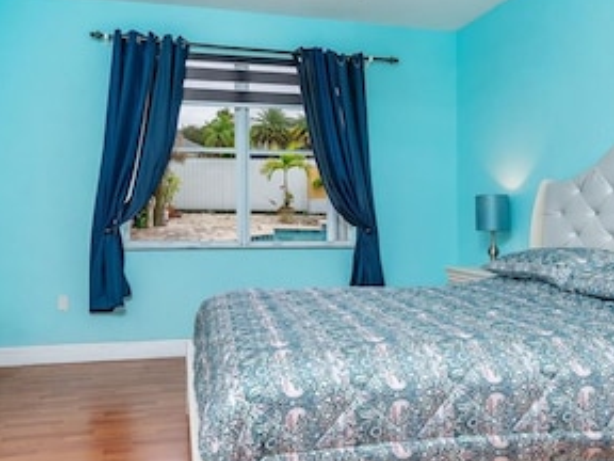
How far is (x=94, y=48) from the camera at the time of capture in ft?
13.3

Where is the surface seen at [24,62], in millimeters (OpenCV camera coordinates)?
(-1994, -1180, 3942)

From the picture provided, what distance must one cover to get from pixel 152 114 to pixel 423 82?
2200 millimetres

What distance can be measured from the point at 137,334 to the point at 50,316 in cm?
62

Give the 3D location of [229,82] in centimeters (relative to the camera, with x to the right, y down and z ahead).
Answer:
(-59, -112, 425)

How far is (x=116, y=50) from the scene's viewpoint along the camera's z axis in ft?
13.0

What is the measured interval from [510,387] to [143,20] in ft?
11.9

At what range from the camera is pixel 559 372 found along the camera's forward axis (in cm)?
164

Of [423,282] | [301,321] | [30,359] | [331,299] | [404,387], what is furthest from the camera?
[423,282]

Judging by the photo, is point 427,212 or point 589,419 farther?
point 427,212

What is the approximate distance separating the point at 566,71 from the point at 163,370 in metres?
3.24

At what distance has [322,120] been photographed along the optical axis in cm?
431

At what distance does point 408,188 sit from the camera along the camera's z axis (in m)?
4.64

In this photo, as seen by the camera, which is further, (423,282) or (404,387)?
(423,282)

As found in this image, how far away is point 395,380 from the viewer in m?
1.53

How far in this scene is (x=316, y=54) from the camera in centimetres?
428

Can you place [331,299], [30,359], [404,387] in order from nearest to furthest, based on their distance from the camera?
1. [404,387]
2. [331,299]
3. [30,359]

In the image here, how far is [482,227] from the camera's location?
3.86m

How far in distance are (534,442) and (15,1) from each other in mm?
4193

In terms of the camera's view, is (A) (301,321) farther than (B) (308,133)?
No

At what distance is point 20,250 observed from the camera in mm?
3966

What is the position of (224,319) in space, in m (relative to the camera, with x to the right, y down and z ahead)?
(-0.32, 0.34, 2.15)

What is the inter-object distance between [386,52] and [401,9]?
0.43 m
